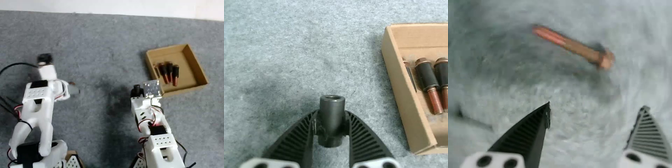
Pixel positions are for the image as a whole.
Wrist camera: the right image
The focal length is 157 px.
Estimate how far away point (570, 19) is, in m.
0.145
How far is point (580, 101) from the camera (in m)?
0.154
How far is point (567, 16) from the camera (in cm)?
14.5
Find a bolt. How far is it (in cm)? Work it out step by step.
Location: (572, 46)
Opposite edges: (538, 35), (614, 62)
Size in the image = √((614 - 538)² + (62 - 35)²) = 81 px
Actual size ≈ 7.5 cm
Depth = focal length · actual size / size in the image = 157 · 7.5 / 81 = 14.5 cm
